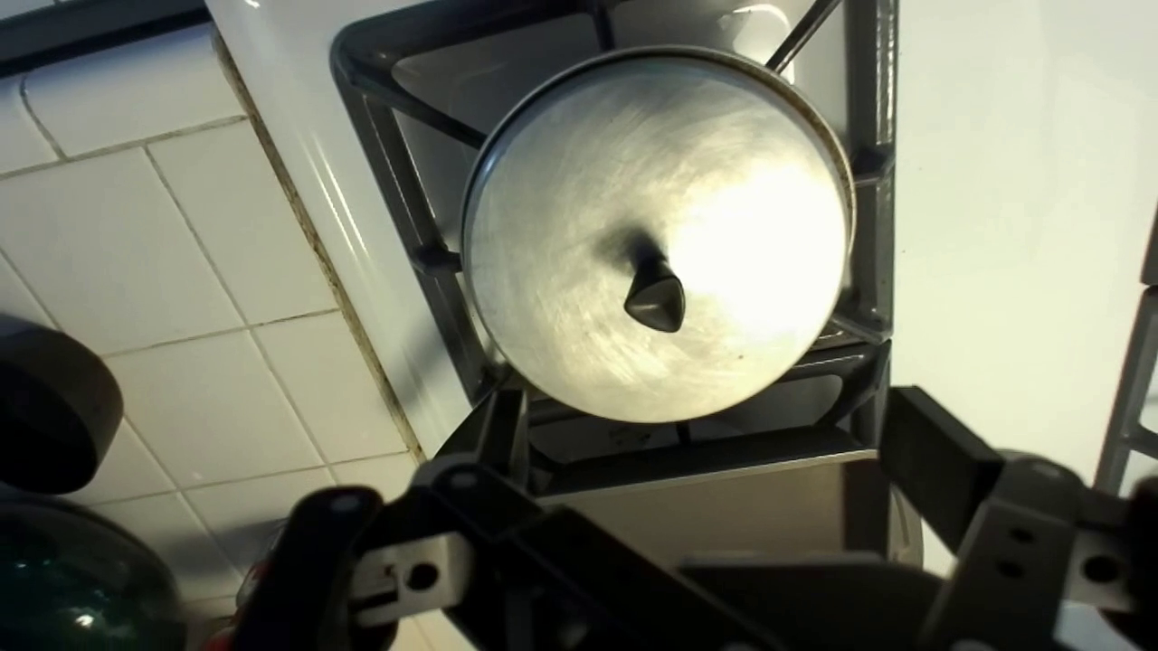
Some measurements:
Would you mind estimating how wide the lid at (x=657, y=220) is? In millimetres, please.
148
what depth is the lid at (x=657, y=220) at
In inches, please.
9.8
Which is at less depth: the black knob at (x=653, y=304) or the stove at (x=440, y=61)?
black knob
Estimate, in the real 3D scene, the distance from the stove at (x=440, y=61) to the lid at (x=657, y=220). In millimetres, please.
149
